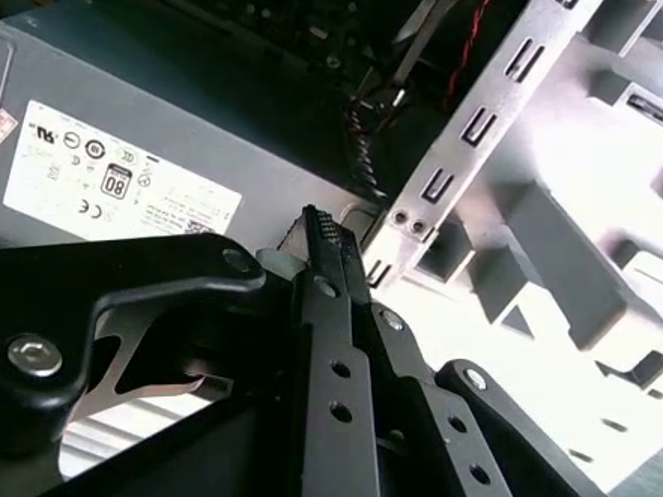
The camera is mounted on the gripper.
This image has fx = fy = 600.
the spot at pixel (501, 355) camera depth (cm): 45
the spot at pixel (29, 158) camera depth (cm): 20
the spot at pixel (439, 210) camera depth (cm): 20
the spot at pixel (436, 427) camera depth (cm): 9
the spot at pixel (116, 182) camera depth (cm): 21
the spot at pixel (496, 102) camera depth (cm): 18
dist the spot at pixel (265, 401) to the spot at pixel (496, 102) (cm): 13
